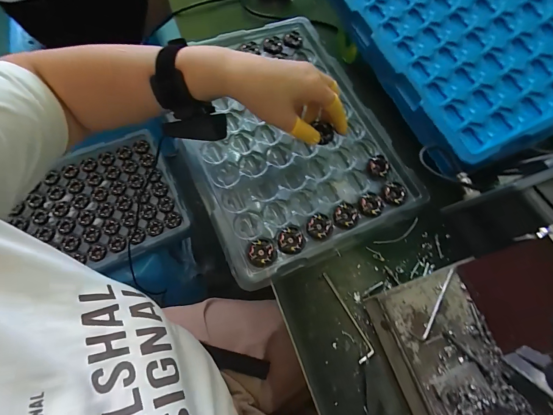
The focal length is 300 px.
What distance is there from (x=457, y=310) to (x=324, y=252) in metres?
0.151

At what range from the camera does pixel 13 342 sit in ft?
0.593

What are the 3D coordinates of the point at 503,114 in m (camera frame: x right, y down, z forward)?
(0.281, -0.115, 0.369)

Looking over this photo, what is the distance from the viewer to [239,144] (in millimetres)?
415

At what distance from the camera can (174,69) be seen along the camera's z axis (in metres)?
0.282

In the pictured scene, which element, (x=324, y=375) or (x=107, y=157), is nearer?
(x=324, y=375)

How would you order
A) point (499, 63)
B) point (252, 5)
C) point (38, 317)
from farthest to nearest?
point (252, 5) > point (499, 63) > point (38, 317)

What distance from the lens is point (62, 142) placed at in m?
0.307

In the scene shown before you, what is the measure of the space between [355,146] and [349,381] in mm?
296

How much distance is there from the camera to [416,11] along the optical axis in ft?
1.381

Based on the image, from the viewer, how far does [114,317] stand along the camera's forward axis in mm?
242

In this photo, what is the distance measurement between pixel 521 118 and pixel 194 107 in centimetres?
38.8

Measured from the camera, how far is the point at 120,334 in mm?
237

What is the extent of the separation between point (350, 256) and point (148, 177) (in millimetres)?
490

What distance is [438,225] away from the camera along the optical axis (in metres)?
0.403

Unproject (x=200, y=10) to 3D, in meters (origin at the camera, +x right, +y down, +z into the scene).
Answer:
(-0.130, -0.339, 0.513)

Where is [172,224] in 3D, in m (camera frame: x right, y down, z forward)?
(-0.216, 0.036, 0.621)

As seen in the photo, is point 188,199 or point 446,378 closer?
point 446,378

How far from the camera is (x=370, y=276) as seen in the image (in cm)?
36.7

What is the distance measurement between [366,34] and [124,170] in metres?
0.548

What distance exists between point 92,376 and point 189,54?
27.3 cm

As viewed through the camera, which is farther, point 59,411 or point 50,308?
point 50,308

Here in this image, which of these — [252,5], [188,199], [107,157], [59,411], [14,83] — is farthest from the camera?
[188,199]
